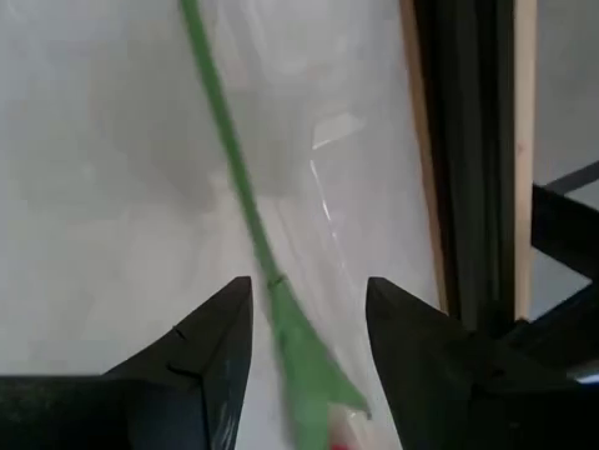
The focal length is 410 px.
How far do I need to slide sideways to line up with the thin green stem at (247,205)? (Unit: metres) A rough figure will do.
left: 0.02 m
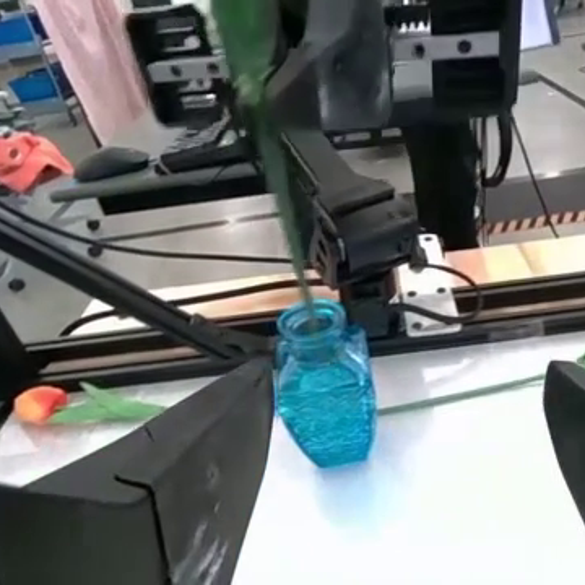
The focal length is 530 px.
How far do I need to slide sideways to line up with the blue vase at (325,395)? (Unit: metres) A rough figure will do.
left: 0.04 m
